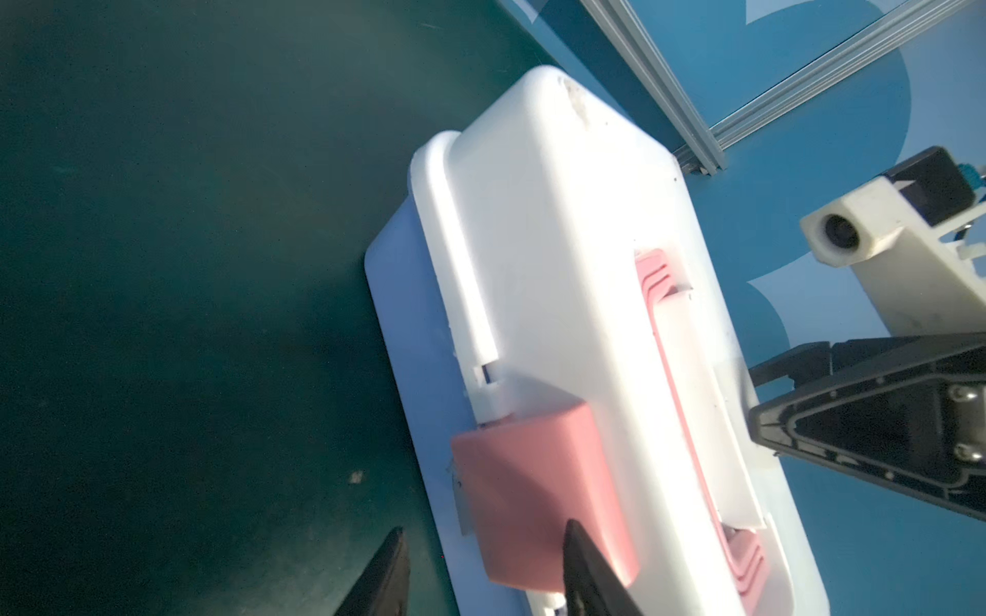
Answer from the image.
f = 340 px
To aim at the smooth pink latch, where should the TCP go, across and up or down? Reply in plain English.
1.4 centimetres to the right and 1.0 centimetres up, then it's aligned.
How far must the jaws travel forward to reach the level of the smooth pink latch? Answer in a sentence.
It's 0.6 centimetres.
